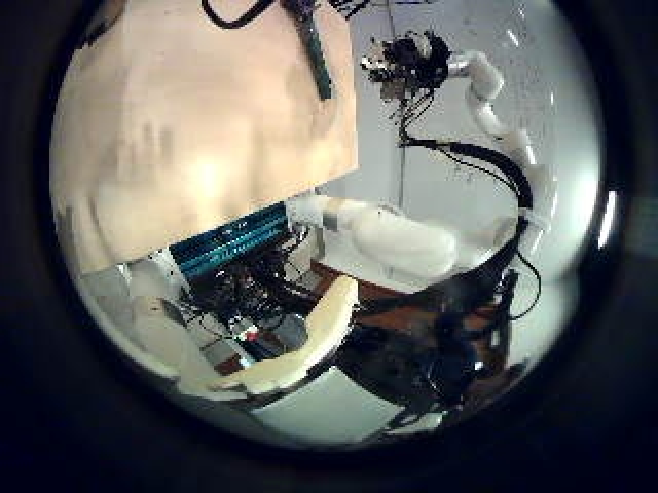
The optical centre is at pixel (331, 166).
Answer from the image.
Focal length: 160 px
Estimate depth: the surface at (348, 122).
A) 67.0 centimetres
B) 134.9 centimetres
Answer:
A)
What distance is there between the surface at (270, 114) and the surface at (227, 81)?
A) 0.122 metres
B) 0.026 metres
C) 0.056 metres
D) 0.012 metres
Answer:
A)
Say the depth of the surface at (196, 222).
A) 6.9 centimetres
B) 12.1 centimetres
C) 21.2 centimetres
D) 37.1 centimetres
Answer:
C)
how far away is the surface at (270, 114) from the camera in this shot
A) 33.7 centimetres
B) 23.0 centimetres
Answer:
A)
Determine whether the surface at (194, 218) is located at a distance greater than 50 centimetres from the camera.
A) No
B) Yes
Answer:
A)
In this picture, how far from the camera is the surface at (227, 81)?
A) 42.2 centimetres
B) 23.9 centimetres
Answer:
B)
